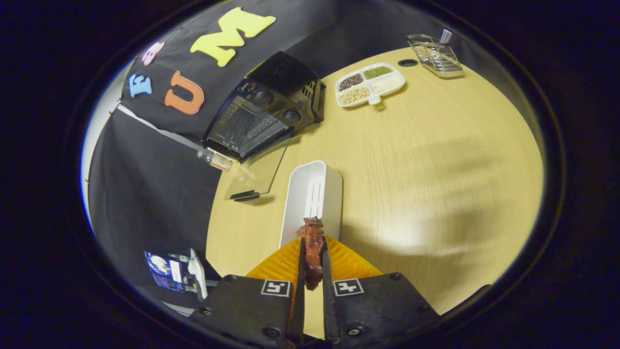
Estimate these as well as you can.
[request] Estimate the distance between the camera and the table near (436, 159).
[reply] 14.6 centimetres.
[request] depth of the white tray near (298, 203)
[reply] 23.8 centimetres.
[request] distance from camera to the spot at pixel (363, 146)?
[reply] 23.6 centimetres.
